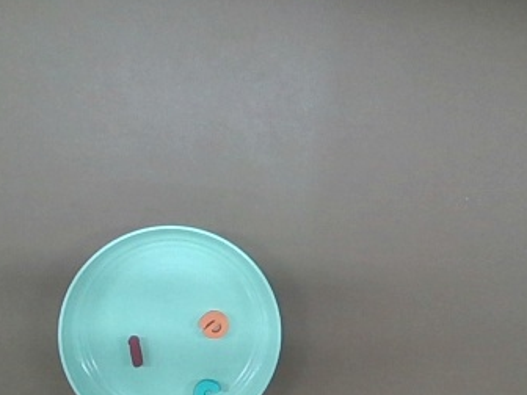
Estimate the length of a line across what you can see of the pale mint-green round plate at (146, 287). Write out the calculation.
Actual span: about 19.7 cm
Edges: (58, 333), (279, 333)
Span in the image = 279 - 58 = 221 px
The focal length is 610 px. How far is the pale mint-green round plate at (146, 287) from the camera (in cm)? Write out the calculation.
Distance from the camera = focal length * actual span / span in the image = 610 * 19.7 / 221 = 54.4 cm
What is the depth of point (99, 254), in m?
0.53
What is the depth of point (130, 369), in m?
0.56
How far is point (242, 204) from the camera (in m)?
0.57
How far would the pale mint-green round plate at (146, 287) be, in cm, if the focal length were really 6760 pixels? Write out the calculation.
Distance from the camera = focal length * actual span / span in the image = 6760 * 19.7 / 221 = 602.6 cm
